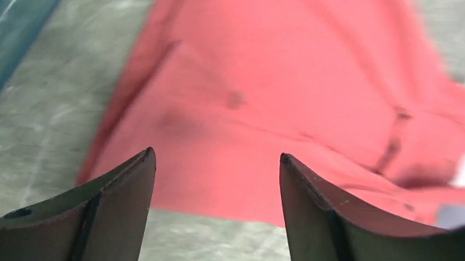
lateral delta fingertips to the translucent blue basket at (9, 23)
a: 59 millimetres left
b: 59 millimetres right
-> a: 59 millimetres left
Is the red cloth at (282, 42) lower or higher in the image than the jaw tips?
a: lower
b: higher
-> b: higher
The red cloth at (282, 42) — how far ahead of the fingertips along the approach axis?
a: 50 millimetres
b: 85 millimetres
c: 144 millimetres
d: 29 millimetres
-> c: 144 millimetres
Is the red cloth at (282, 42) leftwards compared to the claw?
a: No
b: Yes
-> a: No
